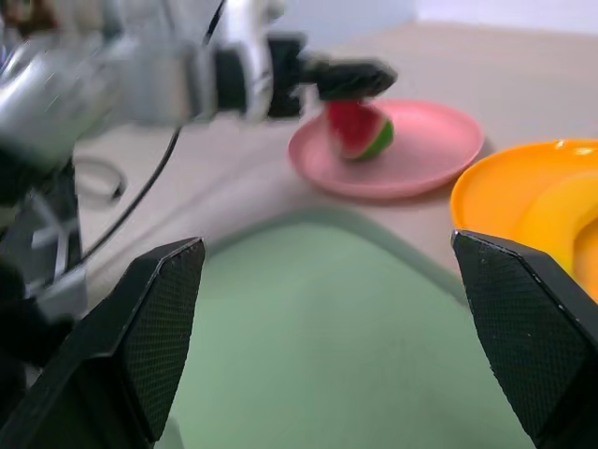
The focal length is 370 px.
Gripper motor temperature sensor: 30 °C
Prompt: How far does the camera sit from the spot at 19,94? A rough figure will do.
Response: 21 cm.

Prompt: Give the depth of the spot at 185,253 relative to the camera. A rough figure will do.
Response: 9 cm.

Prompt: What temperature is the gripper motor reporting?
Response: The gripper motor is reporting 30 °C.

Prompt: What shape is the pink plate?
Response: The pink plate is round.

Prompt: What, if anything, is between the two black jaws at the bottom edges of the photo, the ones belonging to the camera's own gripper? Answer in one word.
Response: Nothing

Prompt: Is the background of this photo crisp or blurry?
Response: The background is blurry and out of focus.

Prompt: Who's farther from the camera here, the spot at 313,61 or the red watermelon wedge located at 358,127?
Response: The red watermelon wedge located at 358,127.

